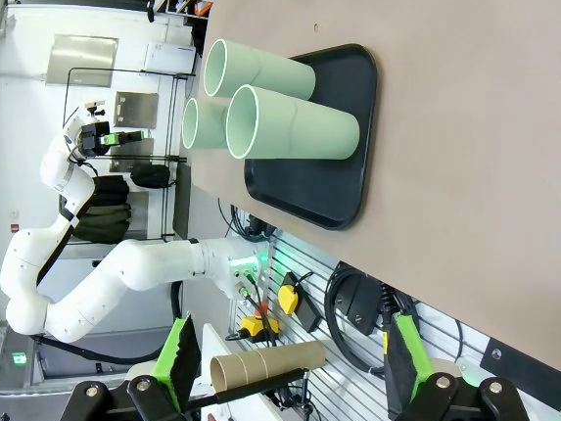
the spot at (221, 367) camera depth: 0.658 m
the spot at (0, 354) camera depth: 3.103 m
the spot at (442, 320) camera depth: 0.501 m
